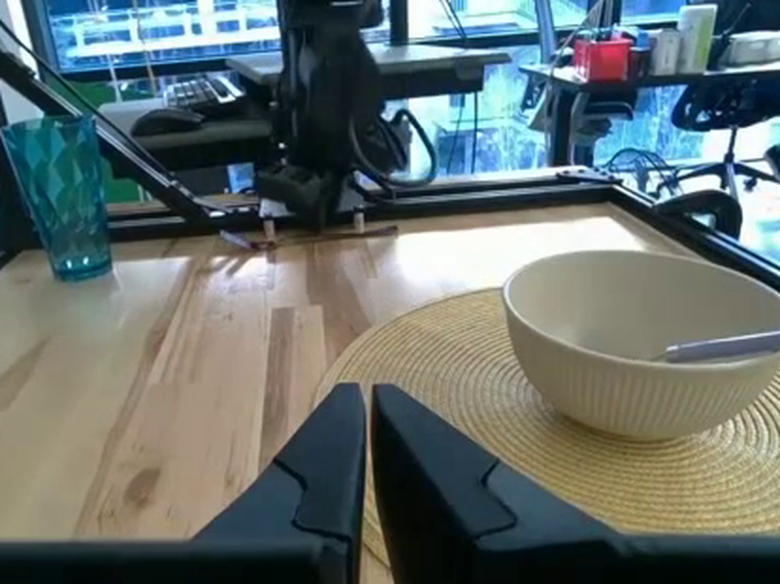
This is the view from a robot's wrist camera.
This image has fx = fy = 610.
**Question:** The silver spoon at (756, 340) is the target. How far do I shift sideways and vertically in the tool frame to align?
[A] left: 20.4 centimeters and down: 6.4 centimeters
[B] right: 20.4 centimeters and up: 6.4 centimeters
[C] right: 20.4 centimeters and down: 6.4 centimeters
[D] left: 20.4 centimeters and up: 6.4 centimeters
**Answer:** C

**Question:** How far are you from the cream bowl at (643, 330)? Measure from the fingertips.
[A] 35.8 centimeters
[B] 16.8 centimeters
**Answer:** A

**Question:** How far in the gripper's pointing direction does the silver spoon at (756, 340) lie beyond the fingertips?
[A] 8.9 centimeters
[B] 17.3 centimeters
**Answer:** B

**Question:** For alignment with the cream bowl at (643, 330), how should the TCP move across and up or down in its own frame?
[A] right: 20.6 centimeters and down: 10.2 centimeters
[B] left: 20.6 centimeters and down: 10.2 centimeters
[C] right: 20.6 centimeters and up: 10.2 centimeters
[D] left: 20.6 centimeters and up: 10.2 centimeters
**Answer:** A

